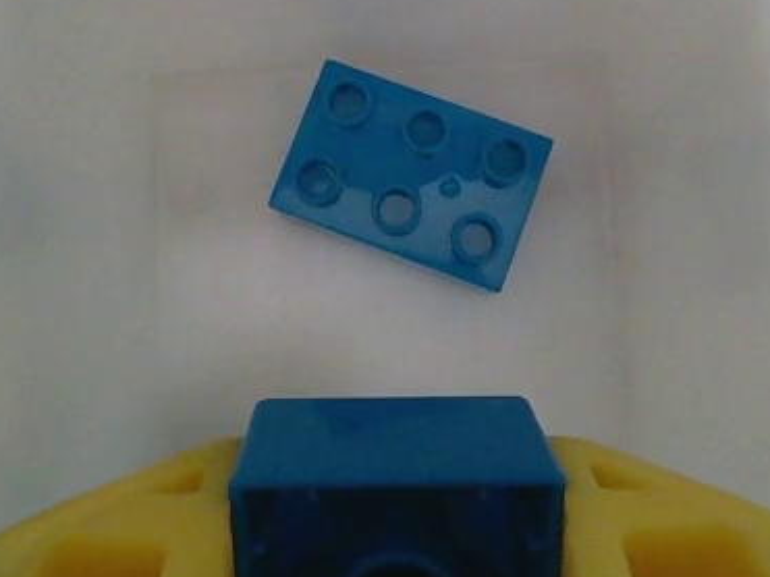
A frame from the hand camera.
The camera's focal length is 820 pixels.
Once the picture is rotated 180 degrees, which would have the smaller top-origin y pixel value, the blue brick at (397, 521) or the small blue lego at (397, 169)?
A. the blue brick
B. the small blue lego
A
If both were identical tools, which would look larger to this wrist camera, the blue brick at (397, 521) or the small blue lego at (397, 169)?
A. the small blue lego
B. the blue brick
B
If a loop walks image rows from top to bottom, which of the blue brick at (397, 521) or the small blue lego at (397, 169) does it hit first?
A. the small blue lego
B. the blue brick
A
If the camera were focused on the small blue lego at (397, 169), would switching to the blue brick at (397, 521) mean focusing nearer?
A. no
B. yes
B
